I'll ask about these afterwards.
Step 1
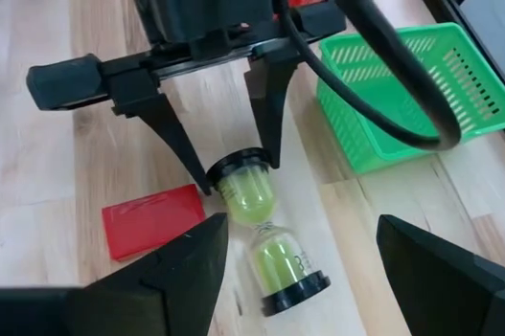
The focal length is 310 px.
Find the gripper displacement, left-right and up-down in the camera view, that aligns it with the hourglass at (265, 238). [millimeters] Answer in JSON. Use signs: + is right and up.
{"right_mm": -17, "up_mm": -58}
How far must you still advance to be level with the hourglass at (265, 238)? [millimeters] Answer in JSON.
{"answer_mm": 84}
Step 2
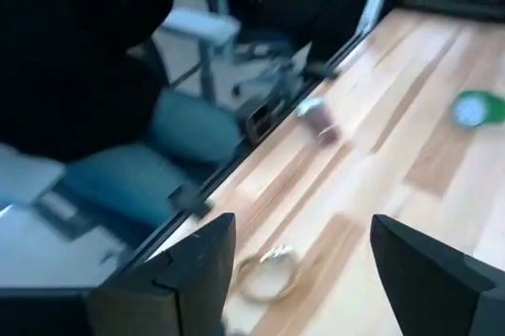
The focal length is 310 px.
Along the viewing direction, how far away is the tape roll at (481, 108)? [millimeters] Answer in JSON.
{"answer_mm": 377}
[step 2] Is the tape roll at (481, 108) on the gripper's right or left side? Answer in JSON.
{"answer": "right"}
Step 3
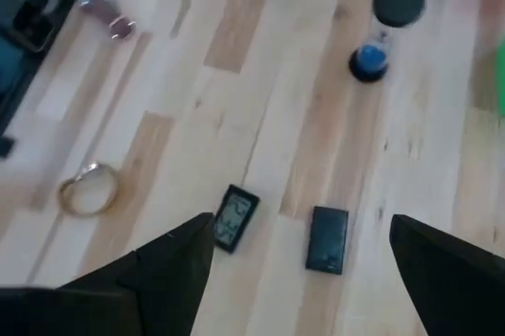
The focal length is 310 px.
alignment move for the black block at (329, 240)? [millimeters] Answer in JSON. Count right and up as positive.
{"right_mm": 42, "up_mm": -112}
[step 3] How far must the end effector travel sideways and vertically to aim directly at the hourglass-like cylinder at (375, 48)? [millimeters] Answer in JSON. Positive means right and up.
{"right_mm": 100, "up_mm": 65}
